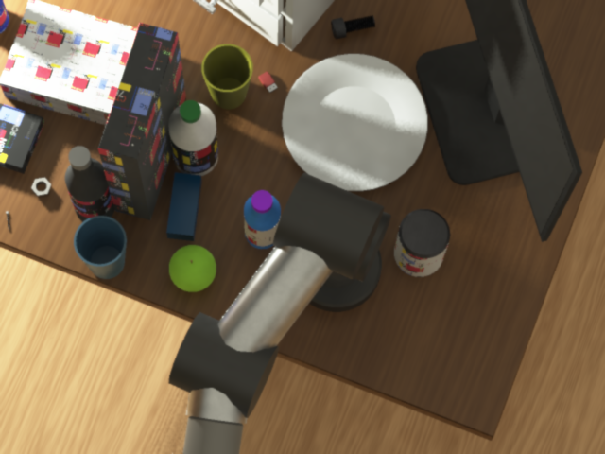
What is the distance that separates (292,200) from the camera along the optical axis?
2263 mm

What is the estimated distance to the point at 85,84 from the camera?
2.706 metres

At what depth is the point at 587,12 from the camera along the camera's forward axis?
282.0 cm

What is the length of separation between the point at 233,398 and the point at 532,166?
1.826ft

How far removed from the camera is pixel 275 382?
3312mm

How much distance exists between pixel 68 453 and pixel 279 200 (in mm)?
803

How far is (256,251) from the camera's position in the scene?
106.34 inches

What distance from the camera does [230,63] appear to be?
8.971ft

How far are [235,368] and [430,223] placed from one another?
17.77 inches

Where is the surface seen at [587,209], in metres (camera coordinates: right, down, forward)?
(0.535, -0.033, 3.417)

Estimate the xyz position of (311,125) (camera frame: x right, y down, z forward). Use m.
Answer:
(0.014, -0.154, 2.754)

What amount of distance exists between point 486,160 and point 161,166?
48.9 cm

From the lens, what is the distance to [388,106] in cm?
276.6

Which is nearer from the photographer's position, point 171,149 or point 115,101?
point 115,101

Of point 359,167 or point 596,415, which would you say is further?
point 596,415

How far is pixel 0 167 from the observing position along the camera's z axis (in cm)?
273.2

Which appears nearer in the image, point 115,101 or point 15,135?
point 115,101
